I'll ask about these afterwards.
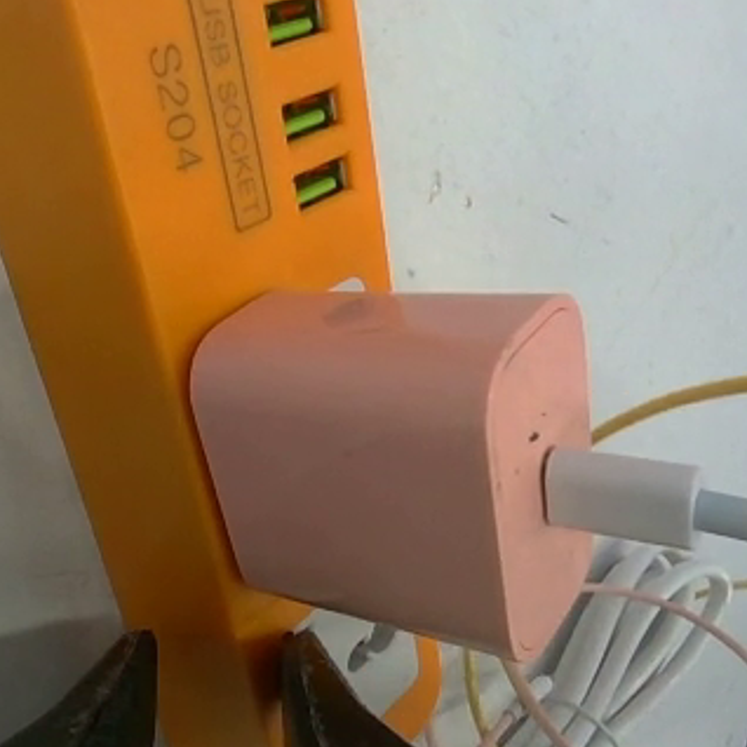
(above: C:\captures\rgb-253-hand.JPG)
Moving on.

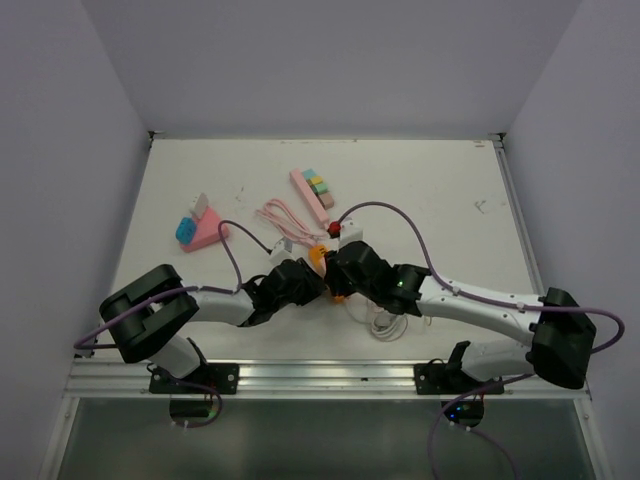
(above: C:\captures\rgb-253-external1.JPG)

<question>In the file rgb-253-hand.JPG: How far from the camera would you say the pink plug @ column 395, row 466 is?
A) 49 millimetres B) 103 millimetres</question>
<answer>B</answer>
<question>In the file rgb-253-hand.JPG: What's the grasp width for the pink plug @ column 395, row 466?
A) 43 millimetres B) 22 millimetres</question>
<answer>A</answer>
